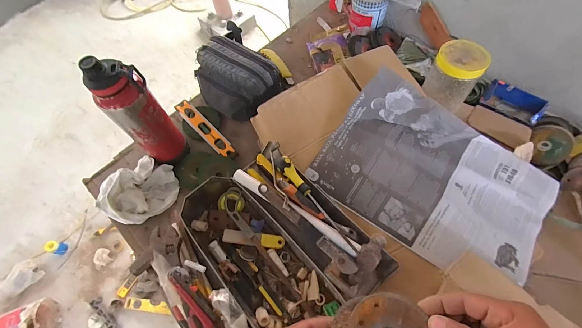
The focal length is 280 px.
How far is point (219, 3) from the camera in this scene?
2.044 meters

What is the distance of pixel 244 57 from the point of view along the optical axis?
69.7 cm

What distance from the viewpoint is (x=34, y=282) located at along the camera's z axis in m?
1.456

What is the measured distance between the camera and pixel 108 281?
1.411 meters

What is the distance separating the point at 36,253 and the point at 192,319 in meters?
1.714

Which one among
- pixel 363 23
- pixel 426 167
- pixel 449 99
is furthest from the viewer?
pixel 363 23

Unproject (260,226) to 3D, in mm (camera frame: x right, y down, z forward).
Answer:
(-67, 138, 614)

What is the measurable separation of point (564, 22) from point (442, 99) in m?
0.293

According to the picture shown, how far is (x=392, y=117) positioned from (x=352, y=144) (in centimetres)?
10.8

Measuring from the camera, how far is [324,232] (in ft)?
1.755

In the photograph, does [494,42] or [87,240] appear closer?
[494,42]

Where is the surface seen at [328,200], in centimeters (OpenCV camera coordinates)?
(7.8, 7.6, 58.1)

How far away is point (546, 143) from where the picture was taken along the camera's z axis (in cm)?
66.9

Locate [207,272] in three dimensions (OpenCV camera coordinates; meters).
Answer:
(-0.160, 0.208, 0.534)

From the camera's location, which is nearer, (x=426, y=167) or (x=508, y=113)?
(x=426, y=167)

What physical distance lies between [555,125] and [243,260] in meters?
0.801

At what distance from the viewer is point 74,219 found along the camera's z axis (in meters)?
1.599

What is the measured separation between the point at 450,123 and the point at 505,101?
256mm

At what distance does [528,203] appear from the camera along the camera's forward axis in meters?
0.576

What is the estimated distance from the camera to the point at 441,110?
593mm

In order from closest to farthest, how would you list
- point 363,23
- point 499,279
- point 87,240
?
point 499,279, point 363,23, point 87,240

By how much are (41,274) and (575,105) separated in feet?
7.531

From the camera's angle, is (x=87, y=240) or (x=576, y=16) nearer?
(x=576, y=16)
